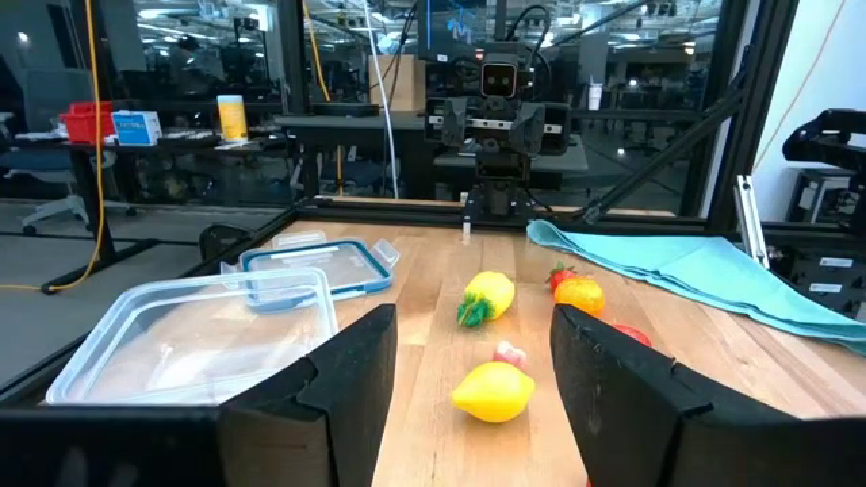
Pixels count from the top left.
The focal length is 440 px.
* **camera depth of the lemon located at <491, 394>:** 31 centimeters.
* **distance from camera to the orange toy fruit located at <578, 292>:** 47 centimeters.
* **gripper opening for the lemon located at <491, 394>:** 5 centimeters.
